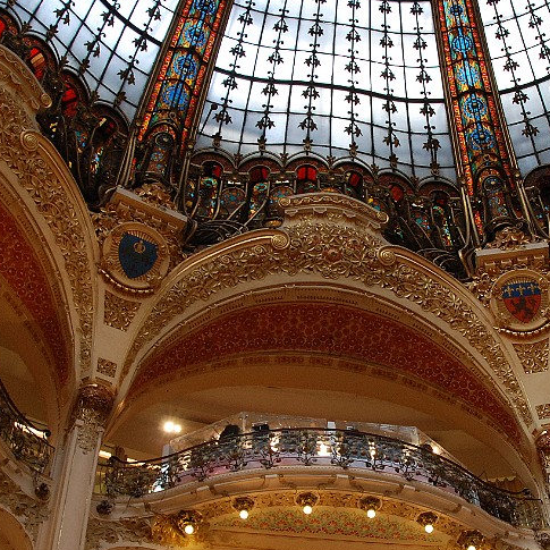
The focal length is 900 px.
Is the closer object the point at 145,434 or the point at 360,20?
the point at 145,434

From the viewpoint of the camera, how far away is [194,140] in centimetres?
1737

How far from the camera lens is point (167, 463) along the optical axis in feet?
42.9

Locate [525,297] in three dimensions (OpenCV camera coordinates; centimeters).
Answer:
(424, 38, 1498)

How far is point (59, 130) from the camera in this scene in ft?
49.8

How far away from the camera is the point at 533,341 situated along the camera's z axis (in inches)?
581

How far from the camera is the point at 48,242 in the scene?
14.0 meters

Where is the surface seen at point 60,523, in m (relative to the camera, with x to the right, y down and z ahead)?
(-2.67, 3.10, 11.28)

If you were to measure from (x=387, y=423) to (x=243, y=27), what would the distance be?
8621 millimetres

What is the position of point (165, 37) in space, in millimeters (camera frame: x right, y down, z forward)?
(-2136, -4630, 18031)

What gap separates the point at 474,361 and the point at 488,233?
8.46 ft

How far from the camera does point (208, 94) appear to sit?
18.2m

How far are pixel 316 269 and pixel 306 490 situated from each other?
4.22m

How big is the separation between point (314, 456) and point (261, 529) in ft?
4.78

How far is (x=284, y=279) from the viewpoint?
1533cm

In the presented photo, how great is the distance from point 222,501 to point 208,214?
5651mm

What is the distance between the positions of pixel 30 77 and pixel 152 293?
3.80 meters

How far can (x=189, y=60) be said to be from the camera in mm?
17834

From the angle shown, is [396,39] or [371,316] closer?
[371,316]

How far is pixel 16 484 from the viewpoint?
38.1 ft
